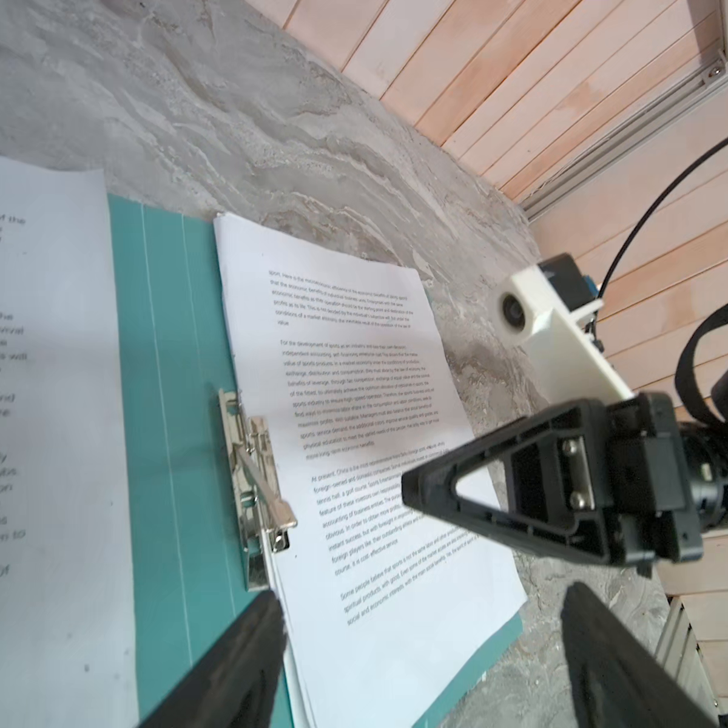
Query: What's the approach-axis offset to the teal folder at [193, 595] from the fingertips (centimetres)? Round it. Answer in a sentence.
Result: The teal folder is 6 cm ahead.
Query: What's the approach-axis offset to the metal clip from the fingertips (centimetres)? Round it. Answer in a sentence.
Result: The metal clip is 10 cm ahead.
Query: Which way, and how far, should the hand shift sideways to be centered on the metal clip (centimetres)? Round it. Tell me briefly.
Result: Maybe 8 cm left.
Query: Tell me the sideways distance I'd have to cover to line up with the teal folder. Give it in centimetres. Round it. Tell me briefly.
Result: For the teal folder: 10 cm left.
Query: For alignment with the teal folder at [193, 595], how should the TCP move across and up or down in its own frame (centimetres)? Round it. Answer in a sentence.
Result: It's 10 cm left and 8 cm down.
